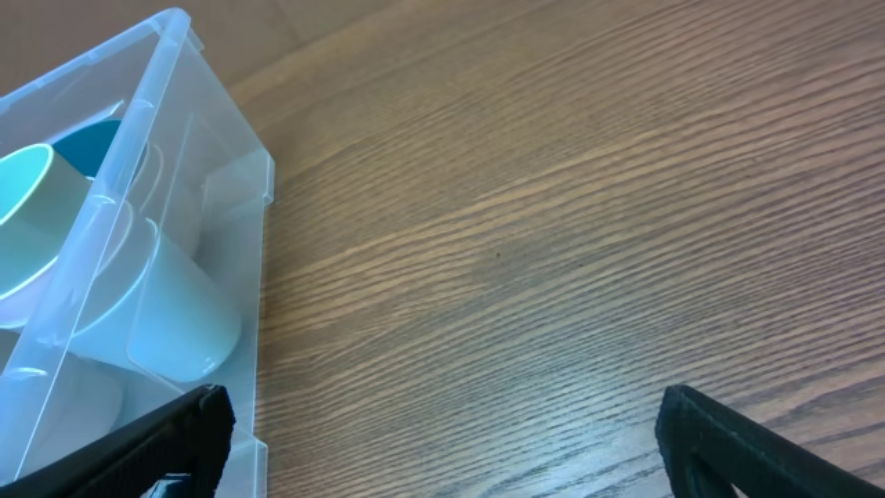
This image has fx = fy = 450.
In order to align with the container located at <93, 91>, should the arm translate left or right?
Left, judging by the image.

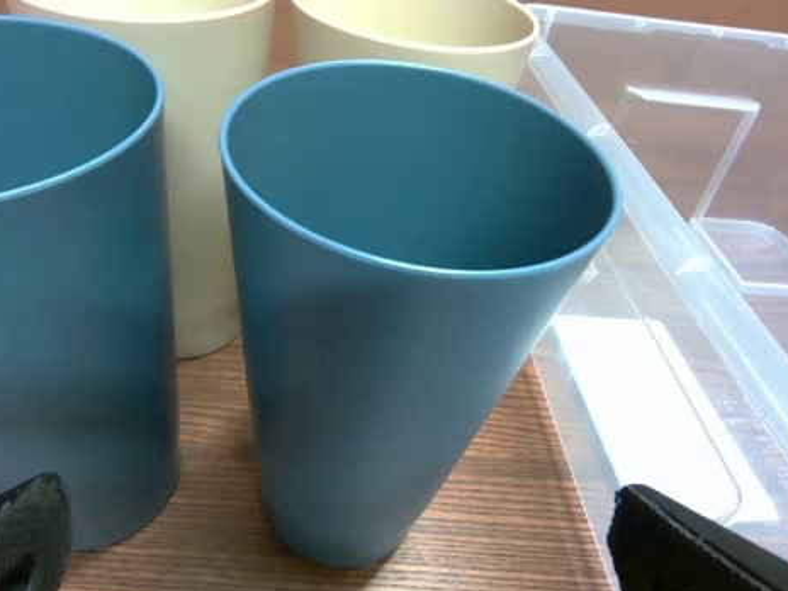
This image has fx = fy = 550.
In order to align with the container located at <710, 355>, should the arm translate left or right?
Right, judging by the image.

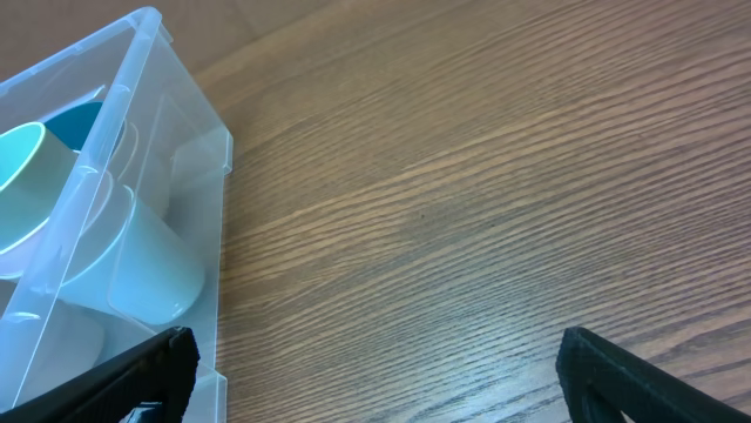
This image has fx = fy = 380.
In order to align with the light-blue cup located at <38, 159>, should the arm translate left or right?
Left, judging by the image.

